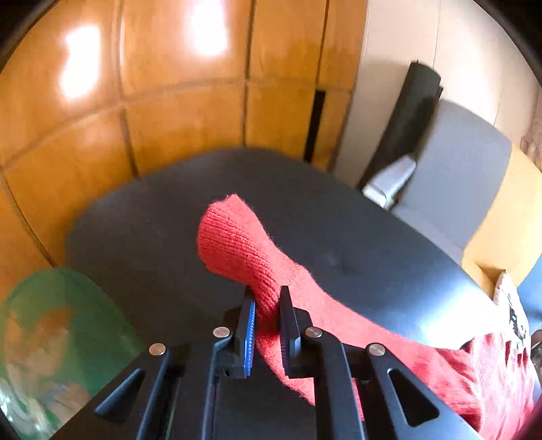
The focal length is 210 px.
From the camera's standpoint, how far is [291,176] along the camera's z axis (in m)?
0.43

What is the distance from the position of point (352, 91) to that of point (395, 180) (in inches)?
27.85

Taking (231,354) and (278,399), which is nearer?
(231,354)

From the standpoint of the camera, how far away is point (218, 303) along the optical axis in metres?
0.23

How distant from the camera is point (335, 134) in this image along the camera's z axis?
3.208 ft

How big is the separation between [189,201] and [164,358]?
0.32 meters

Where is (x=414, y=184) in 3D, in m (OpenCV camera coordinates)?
(0.586, -0.197, 0.676)

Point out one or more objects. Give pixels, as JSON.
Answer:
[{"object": "wooden wall panels", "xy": [142, 68]}]

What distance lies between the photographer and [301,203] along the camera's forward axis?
1.205ft

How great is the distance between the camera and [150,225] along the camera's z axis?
30.3 centimetres

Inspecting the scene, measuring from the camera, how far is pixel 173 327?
0.657 feet

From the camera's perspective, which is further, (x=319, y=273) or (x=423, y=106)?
(x=423, y=106)

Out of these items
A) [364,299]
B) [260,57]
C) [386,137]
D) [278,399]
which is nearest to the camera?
[278,399]

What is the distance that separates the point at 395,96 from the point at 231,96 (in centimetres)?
80.3

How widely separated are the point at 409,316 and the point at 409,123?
811mm

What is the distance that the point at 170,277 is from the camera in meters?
0.24

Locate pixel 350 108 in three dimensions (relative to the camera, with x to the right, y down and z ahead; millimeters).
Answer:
(454, -682, 935)

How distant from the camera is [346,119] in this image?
96.9cm
